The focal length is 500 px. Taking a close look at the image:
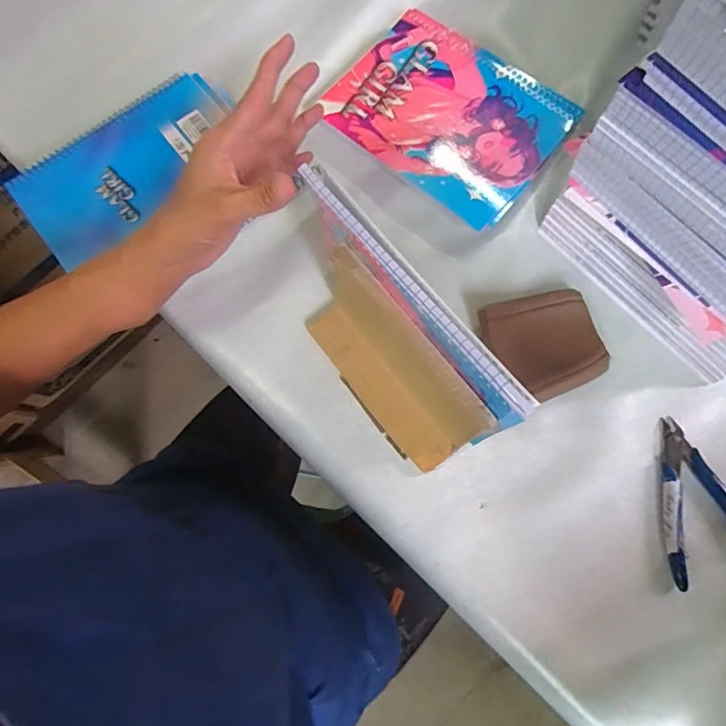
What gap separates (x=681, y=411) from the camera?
1.356 ft

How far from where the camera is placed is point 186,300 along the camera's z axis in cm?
45.0

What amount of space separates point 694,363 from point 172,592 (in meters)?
0.430

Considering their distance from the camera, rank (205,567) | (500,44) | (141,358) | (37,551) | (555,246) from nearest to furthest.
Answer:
(37,551)
(205,567)
(555,246)
(500,44)
(141,358)

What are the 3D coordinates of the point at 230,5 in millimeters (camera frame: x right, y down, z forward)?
(-140, -379, 530)

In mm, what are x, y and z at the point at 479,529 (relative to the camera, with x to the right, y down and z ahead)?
(92, 131, 393)

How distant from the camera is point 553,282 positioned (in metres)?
0.444

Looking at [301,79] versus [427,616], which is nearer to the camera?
[301,79]

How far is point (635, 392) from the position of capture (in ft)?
1.365

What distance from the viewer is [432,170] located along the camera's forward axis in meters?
0.444

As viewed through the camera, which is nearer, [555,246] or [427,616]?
[555,246]

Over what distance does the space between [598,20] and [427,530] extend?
531 millimetres

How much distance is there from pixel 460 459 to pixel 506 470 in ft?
0.122

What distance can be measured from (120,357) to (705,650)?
1.387m

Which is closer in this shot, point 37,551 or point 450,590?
point 37,551

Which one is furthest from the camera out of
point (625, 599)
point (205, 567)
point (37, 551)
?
point (625, 599)

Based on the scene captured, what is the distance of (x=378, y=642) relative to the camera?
0.503 m

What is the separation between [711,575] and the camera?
14.96 inches

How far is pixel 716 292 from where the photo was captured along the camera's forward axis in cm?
36.0

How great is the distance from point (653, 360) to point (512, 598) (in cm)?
22.9

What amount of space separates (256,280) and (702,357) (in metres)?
0.385

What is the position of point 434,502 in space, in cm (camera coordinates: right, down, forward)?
(5.7, 11.1, 40.0)

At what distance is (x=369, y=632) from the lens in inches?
19.55
